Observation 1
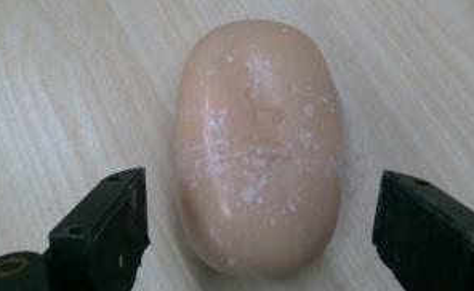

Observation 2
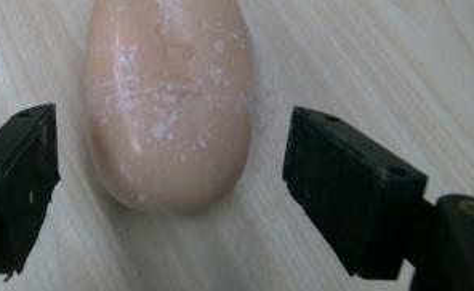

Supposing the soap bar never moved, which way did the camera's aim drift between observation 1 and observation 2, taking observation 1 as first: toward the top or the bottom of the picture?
the bottom

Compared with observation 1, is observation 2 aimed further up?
no

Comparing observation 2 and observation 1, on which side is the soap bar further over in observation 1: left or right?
right

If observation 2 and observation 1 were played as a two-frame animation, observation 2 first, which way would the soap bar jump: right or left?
right

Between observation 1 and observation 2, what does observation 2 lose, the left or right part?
left

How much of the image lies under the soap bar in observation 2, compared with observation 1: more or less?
more

